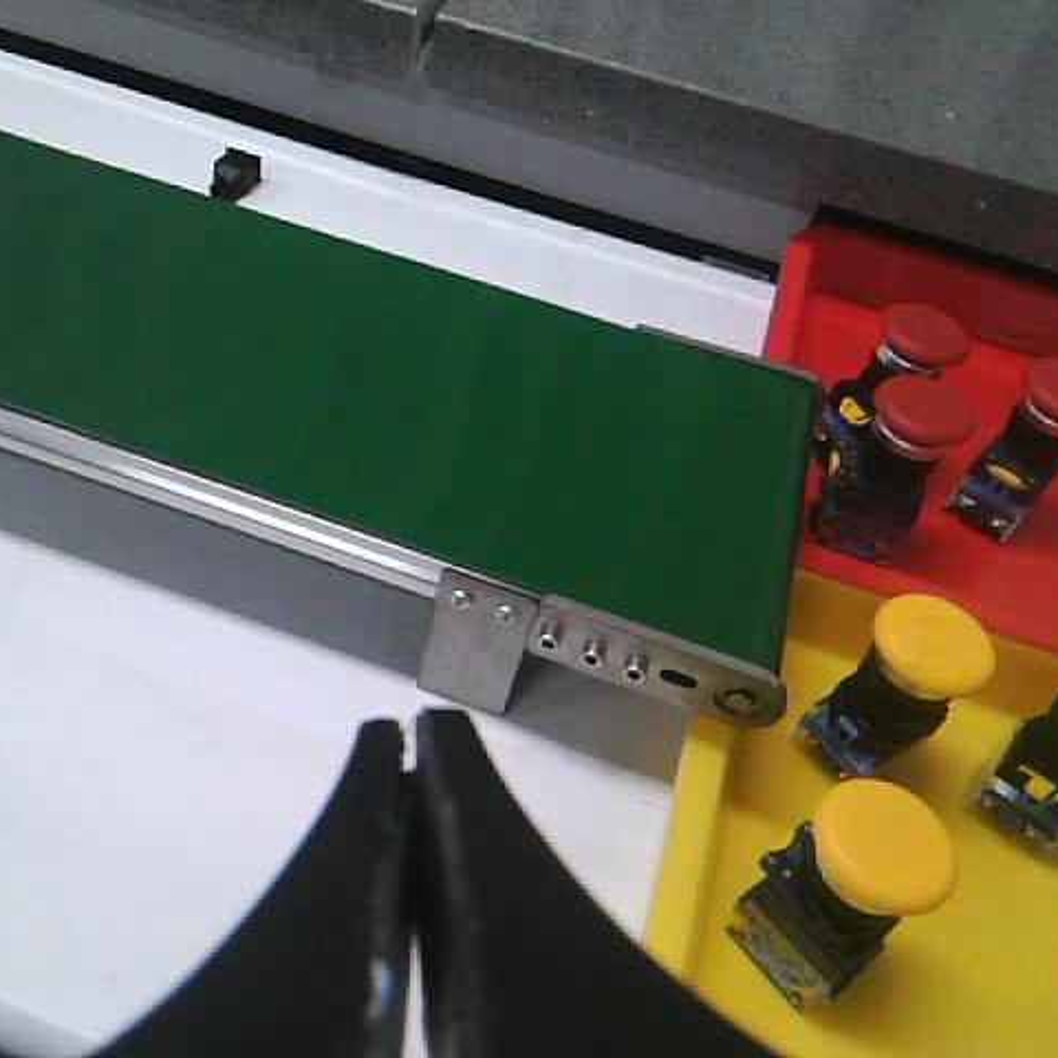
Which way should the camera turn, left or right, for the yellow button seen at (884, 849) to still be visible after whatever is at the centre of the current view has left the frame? Right
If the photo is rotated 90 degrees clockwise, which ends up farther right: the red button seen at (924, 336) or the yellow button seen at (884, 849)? The red button
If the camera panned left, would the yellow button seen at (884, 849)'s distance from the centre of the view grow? Yes
